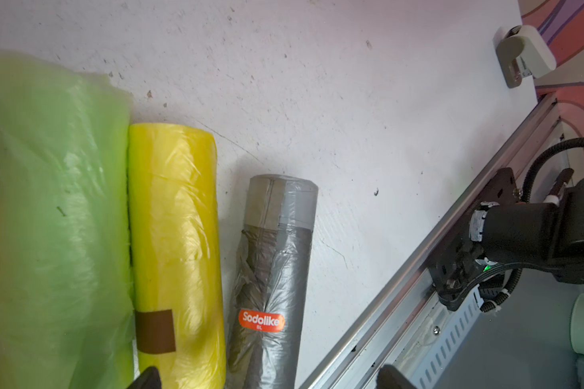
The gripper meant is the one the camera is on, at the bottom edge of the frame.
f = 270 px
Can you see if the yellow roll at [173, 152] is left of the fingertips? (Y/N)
Y
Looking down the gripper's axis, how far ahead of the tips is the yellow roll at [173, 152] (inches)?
2.5
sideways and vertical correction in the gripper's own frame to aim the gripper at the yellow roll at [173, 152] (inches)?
1.7 to the left / 2.5 up
